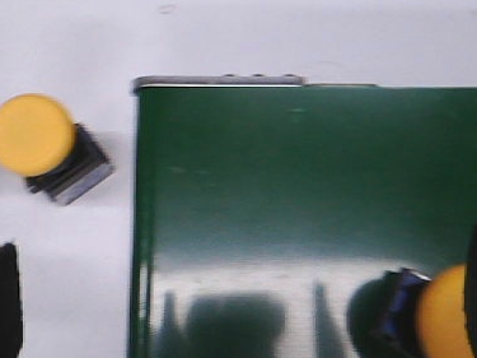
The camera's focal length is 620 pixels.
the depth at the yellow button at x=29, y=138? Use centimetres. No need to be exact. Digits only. 27
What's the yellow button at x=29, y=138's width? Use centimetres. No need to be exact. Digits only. 4
